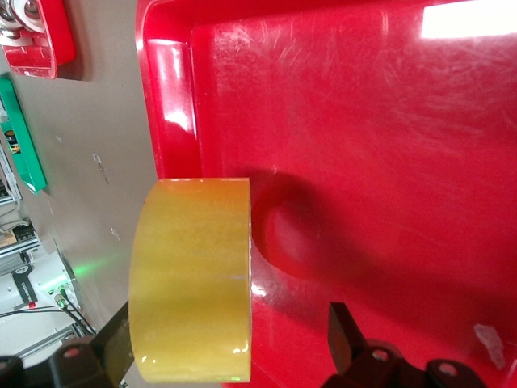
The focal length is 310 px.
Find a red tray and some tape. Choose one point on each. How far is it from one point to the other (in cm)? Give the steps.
Red tray: at (364, 122), depth ≈ 14.3 cm
Tape: at (192, 278), depth ≈ 12.0 cm
Gap across the image ≈ 9.8 cm
Depth gap = 14.3 - 12.0 = 2.3 cm
Straight-line distance = √(gap across the image² + depth gap²) = √(9.8² + 2.3²) = 10.1 cm
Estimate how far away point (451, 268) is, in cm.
13.4
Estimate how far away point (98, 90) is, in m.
0.375
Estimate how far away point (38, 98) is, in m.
0.623
